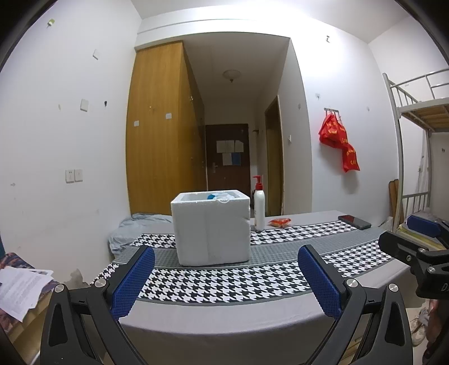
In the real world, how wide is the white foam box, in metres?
0.173
